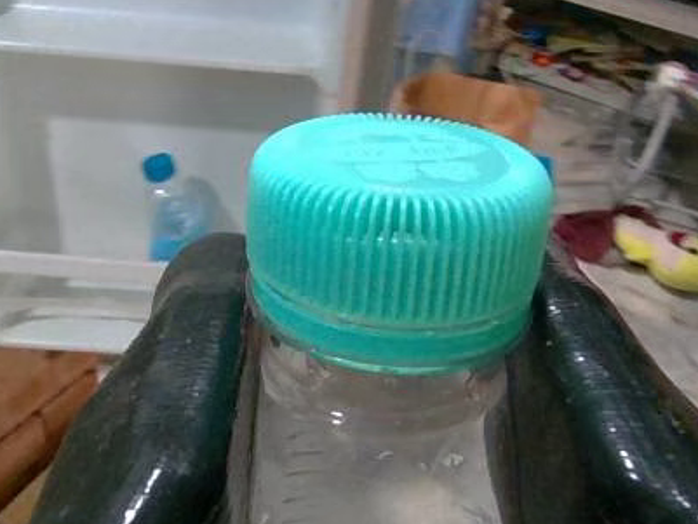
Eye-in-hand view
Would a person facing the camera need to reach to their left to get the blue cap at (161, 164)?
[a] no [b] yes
a
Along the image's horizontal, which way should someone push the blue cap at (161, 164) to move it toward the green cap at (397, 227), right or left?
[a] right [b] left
a
